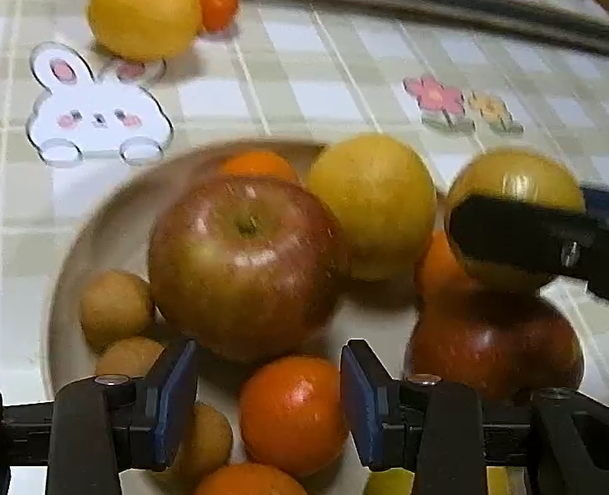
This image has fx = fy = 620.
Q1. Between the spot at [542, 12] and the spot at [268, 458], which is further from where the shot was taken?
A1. the spot at [542, 12]

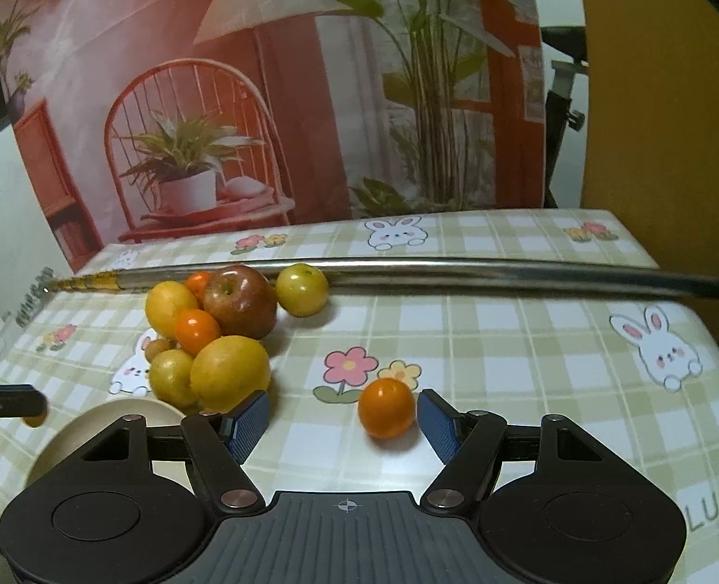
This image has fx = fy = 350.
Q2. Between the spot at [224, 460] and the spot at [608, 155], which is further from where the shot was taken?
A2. the spot at [608, 155]

